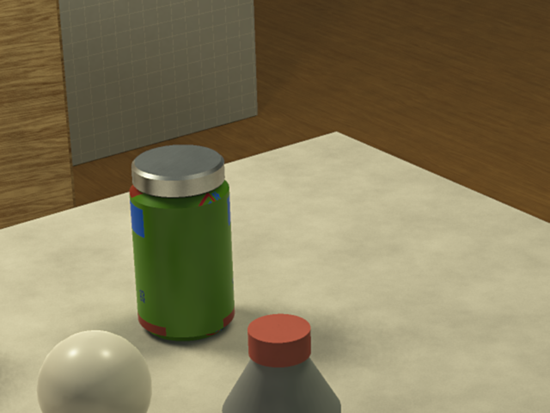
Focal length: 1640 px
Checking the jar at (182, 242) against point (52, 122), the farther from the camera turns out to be point (52, 122).
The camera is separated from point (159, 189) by 1.03 metres.
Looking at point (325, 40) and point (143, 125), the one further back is point (325, 40).
